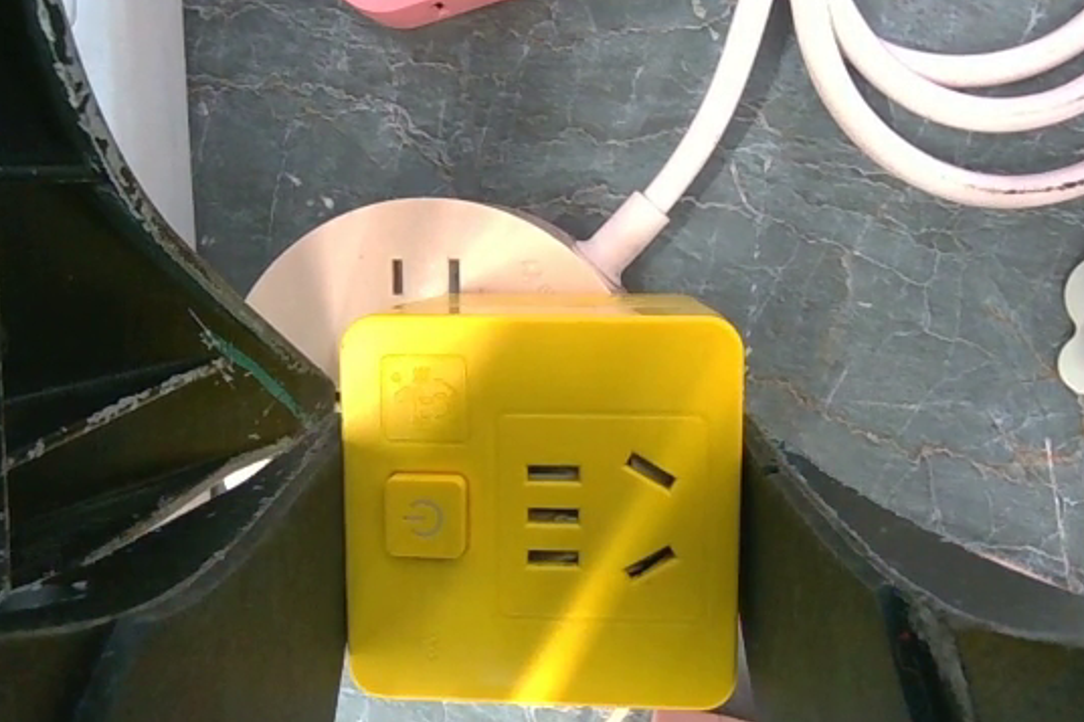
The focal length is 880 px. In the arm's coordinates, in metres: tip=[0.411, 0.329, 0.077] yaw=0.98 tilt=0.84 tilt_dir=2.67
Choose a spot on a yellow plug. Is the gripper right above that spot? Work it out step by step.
Yellow plug: pixel (538, 409)
Going straight down, the gripper lands at: (546, 430)
Error right in the picture ≈ 0.003 m
Error up in the picture ≈ 0.007 m
Picture right, in the arm's axes = (cos(yaw), sin(yaw)) = (cos(0.98), sin(0.98)) = (0.557, 0.830)
Picture up, in the arm's axes = (-sin(yaw), cos(yaw)) = (-0.830, 0.557)
Move = error right * picture right + error up * picture up = 0.003 * (0.557, 0.830) + 0.007 * (-0.830, 0.557) = (-0.004, 0.006) m
New position = tip + move = (0.411, 0.329) + (-0.004, 0.006) = (0.407, 0.335) m
Distance to move = sqrt((-0.004)^2 + 0.006^2) = 0.007 m
Lined up (within 0.02 m)? 0.007 < 0.02, so yes
